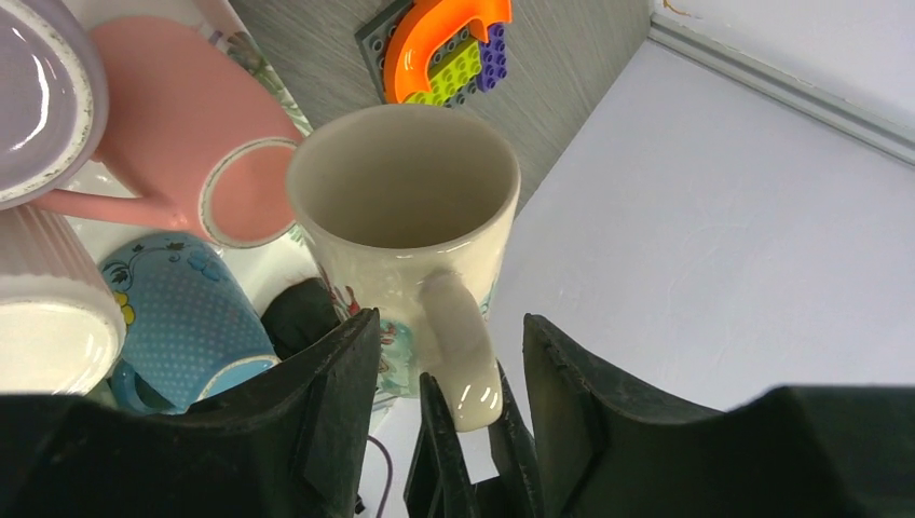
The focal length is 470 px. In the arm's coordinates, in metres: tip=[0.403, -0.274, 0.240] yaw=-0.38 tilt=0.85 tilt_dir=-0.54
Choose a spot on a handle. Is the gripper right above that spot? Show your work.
Handle: pixel (465, 369)
Where the gripper would land: (435, 306)
Gap right in the image ≈ -0.007 m, ignoring height (the point only appears right of the landing spot because of the viewpoint)
Gap up in the image ≈ -0.009 m
Image right, in the arm's axes = (cos(yaw), sin(yaw)) = (cos(-0.38), sin(-0.38)) = (0.929, -0.371)
Image up, in the arm's axes = (-sin(yaw), cos(yaw)) = (0.371, 0.929)
Move = gap right × image right + gap up × image up = -0.007 × (0.929, -0.371) + (-0.009) × (0.371, 0.929) = (-0.010, -0.006) m
Goal = tip + move = (0.403, -0.274) + (-0.010, -0.006) = (0.393, -0.280) m
Length of the move = √((-0.010)² + (-0.006)²) = 0.012 m
Lined up (within 0.02 m)? 0.012 < 0.02, so yes
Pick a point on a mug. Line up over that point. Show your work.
Mug: pixel (201, 137)
Where the gripper would land: (435, 306)
Gap right in the image ≈ -0.011 m
Gap up in the image ≈ 0.011 m
Image right, in the arm's axes = (cos(yaw), sin(yaw)) = (cos(-0.38), sin(-0.38)) = (0.929, -0.371)
Image up, in the arm's axes = (-sin(yaw), cos(yaw)) = (0.371, 0.929)
Move = gap right × image right + gap up × image up = -0.011 × (0.929, -0.371) + 0.011 × (0.371, 0.929) = (-0.006, 0.014) m
Goal = tip + move = (0.403, -0.274) + (-0.006, 0.014) = (0.397, -0.260) m
Length of the move = √((-0.006)² + 0.014²) = 0.015 m
Lined up before moving (within 0.02 m)? 0.015 < 0.02, so yes
